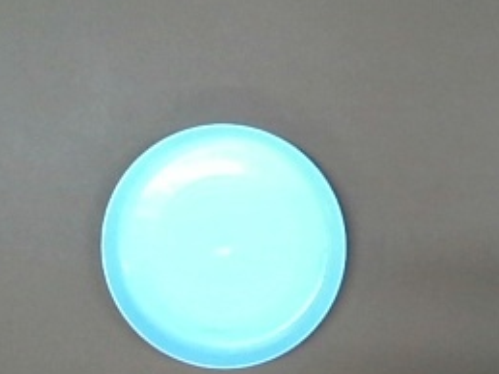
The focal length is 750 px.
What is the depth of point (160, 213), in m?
0.57
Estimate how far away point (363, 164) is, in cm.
57.7
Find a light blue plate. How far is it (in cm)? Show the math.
Position in the image: (224, 232)
Opposite edges: (224, 124), (224, 367)
Span in the image = 367 − 124 = 243 px
Actual span ≈ 18.6 cm
Depth = focal length × actual span ÷ span in the image = 750 × 18.6 ÷ 243 = 57.4 cm
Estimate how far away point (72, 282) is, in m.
0.59
